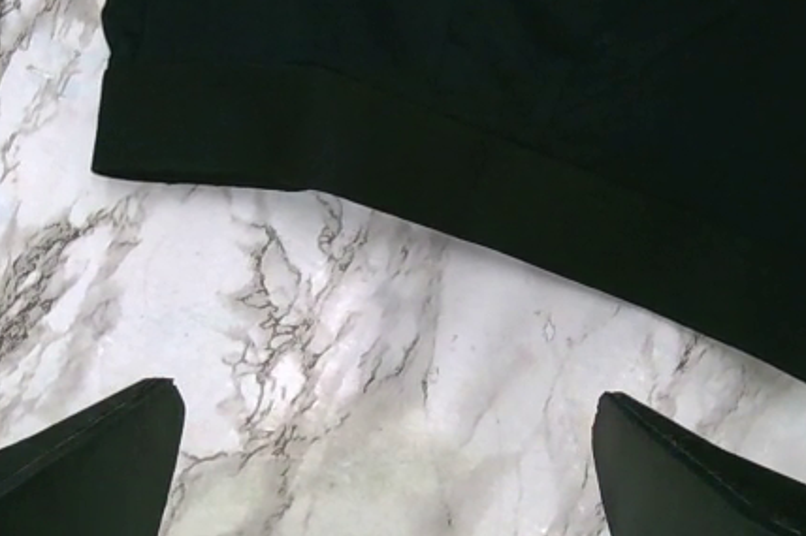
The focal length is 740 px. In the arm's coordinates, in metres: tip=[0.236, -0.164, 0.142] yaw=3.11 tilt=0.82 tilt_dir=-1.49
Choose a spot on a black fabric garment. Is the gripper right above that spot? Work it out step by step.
Black fabric garment: at (692, 85)
Where the gripper would land: (426, 348)
Error right in the image ≈ 0.092 m
Error up in the image ≈ 0.092 m
Image right, in the arm's axes = (cos(yaw), sin(yaw)) = (cos(3.11), sin(3.11)) = (-1.000, 0.032)
Image up, in the arm's axes = (-sin(yaw), cos(yaw)) = (-0.032, -1.000)
Move = error right * image right + error up * image up = 0.092 * (-1.000, 0.032) + 0.092 * (-0.032, -1.000) = (-0.095, -0.089) m
Goal = tip + move = (0.236, -0.164) + (-0.095, -0.089) = (0.141, -0.253) m
Distance to move = sqrt((-0.095)^2 + (-0.089)^2) = 0.130 m
Lined up (within 0.02 m)? 0.130 >= 0.02, so no
